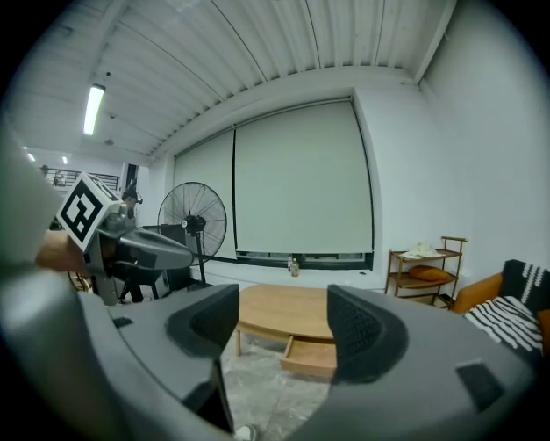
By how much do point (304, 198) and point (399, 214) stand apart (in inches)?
40.72

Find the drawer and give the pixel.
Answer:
[312, 355]

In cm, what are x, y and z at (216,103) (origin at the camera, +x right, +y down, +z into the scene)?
(-97.5, -192.0, 166.7)

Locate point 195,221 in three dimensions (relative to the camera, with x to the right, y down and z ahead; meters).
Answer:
(-0.758, 0.012, 1.157)

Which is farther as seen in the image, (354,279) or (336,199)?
(336,199)

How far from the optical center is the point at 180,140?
2098 mm

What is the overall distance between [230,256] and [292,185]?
4.525 ft

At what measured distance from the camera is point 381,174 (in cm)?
106.0

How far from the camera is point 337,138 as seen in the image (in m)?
1.385

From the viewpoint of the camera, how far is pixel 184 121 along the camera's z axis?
6.236ft

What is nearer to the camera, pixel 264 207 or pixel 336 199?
pixel 336 199

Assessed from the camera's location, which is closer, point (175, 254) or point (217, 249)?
point (175, 254)

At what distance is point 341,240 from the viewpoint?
141.0 centimetres

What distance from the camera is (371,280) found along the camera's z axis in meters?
1.117

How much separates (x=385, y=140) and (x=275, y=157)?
1310 millimetres

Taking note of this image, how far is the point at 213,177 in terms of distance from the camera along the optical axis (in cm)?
205.6

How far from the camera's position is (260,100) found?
1514 millimetres

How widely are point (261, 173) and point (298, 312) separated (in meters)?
1.610
